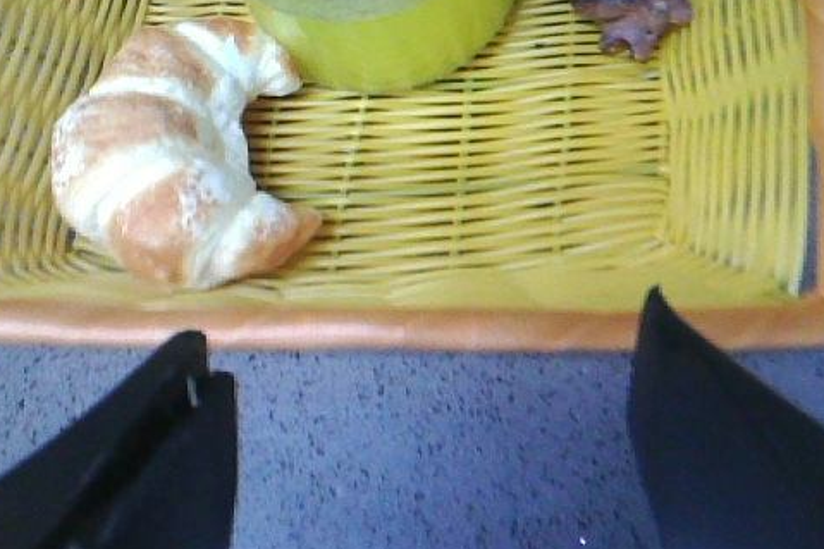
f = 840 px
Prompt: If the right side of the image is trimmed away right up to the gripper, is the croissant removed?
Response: No

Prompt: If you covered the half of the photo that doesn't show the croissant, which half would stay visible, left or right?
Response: Left

